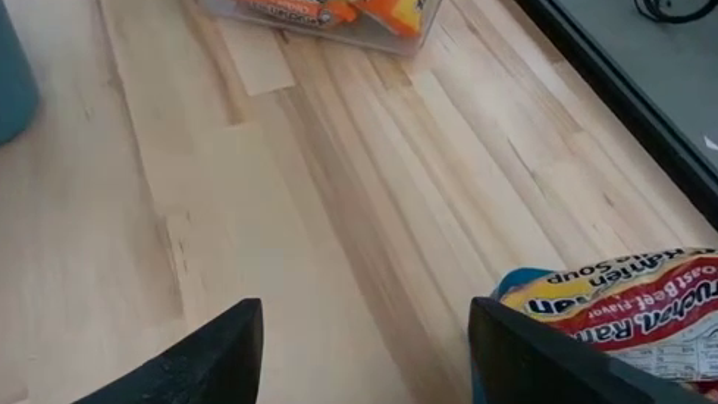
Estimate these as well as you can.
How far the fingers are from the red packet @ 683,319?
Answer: 146 millimeters
